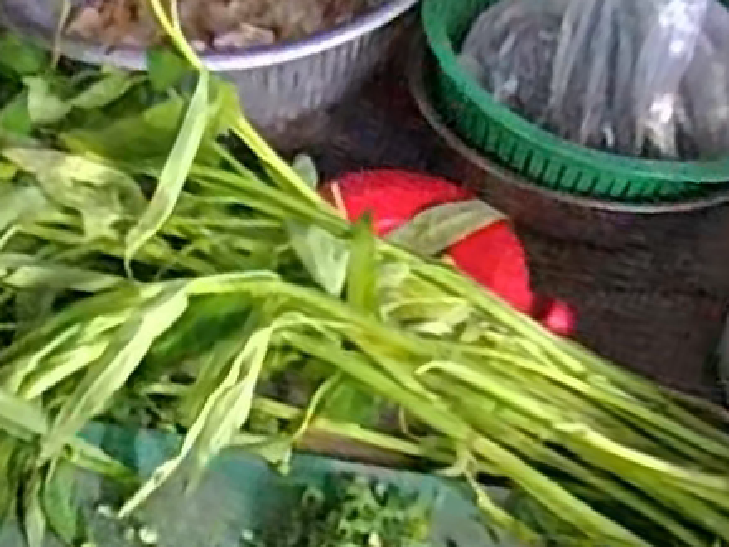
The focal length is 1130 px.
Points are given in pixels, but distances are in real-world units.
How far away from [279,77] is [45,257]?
174 mm

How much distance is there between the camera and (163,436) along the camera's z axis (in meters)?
0.557

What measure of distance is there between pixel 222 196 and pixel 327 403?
0.126 meters

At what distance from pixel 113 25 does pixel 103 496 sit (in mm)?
357

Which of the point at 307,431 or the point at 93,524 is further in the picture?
the point at 307,431

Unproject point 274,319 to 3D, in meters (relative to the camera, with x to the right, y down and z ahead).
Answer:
(-0.045, 0.022, 0.548)

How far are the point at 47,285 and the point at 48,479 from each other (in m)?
0.109

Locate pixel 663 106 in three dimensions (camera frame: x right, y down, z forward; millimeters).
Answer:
(150, -85, 601)

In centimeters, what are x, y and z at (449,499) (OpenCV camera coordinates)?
(4.0, 10.9, 55.1)

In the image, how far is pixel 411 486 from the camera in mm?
552

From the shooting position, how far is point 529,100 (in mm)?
625

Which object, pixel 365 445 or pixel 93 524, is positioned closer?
pixel 93 524

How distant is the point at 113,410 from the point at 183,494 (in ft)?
0.219

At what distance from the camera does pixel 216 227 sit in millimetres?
599

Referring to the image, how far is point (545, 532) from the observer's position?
545 mm

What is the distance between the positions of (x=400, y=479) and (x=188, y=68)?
0.777ft

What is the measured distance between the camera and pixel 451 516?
544mm

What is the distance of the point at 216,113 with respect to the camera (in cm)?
59.2

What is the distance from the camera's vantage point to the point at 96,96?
618mm

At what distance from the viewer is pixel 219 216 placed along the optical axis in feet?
1.967
